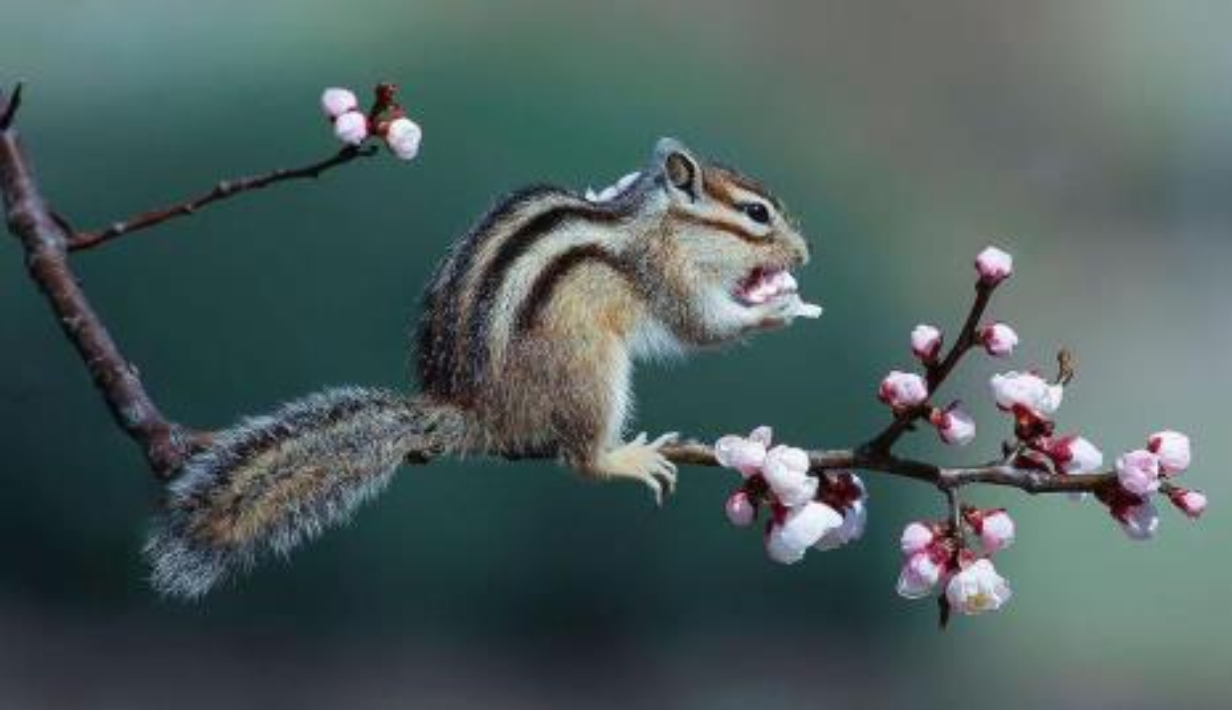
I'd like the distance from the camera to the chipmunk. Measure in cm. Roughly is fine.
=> 61 centimeters
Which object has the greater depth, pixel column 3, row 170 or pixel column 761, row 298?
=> pixel column 761, row 298
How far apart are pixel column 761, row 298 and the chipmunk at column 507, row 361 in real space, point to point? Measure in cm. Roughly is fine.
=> 8 centimeters
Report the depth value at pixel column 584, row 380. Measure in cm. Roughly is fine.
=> 61 centimeters
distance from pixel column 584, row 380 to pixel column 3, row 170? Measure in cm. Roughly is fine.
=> 15 centimeters
